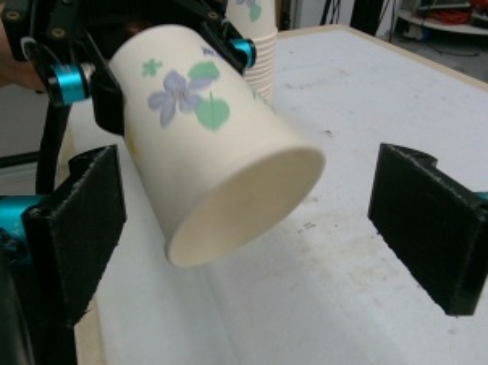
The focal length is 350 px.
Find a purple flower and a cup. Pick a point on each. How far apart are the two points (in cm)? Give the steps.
Purple flower: pixel (178, 97), depth ~ 11.9 cm
Cup: pixel (228, 165), depth ~ 10.1 cm
Offset across the image ~ 2.9 cm
Depth offset = 11.9 - 10.1 = 1.8 cm
Total distance = sqrt(offset across the image**2 + depth offset**2) = sqrt(2.9**2 + 1.8**2) = 3.4 cm
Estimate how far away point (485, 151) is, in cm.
34.4
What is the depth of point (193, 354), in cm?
19.8
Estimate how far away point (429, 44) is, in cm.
252.9
